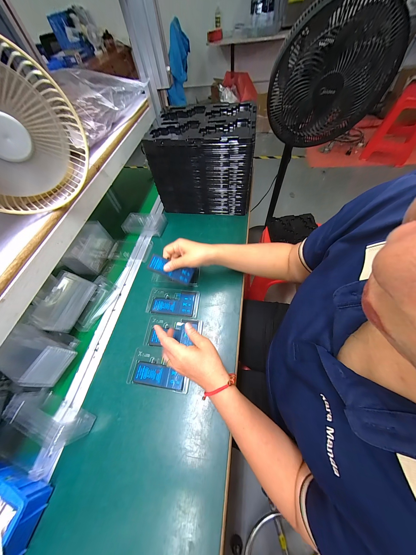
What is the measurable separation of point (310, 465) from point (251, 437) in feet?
0.282

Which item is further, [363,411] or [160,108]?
[160,108]

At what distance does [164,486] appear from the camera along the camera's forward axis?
0.301m

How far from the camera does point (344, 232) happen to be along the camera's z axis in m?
0.240

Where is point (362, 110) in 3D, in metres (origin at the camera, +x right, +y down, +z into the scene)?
(0.492, -0.532, 0.583)

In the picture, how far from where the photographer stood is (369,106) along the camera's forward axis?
588mm

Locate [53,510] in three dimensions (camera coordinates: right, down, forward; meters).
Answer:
(-0.252, 0.379, 0.297)

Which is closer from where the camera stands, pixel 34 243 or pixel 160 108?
pixel 34 243

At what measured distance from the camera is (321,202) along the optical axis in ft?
5.822

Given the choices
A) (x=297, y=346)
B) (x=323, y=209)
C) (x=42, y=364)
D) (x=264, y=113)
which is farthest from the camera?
(x=264, y=113)

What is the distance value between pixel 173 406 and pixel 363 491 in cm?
28.7

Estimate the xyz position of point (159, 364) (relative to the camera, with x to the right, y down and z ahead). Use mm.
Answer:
(-103, 185, 388)

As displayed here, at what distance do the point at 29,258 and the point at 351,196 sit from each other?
2319mm

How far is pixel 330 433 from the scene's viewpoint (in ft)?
0.665

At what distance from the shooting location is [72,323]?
0.433 m

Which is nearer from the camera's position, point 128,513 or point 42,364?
point 128,513

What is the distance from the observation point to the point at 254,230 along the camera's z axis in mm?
1473

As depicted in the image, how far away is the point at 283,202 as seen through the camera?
6.105 ft

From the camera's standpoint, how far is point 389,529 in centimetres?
13.9

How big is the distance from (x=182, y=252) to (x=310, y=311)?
27.4 cm

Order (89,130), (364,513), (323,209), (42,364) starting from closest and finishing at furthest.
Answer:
(364,513)
(42,364)
(89,130)
(323,209)

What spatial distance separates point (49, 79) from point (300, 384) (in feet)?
1.778

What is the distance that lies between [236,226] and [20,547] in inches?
29.24
